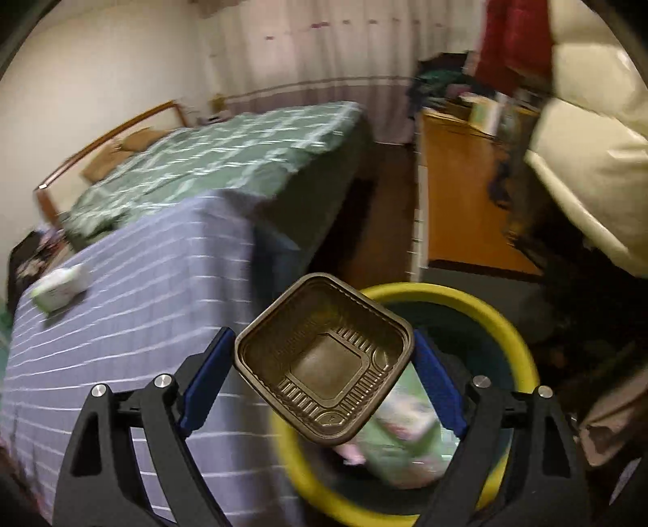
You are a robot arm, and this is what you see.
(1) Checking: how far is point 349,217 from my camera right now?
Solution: approx. 1636 mm
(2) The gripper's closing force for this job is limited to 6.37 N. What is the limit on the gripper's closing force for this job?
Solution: 6.37 N
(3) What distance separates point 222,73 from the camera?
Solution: approx. 2286 mm
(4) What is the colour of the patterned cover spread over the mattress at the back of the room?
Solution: The cover is green with a white pattern.
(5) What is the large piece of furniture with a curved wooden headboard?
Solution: It is a bed.
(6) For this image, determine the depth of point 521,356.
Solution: approx. 166 mm
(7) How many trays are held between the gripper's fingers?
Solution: One tray
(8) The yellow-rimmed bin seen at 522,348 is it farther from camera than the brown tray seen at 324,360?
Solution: yes
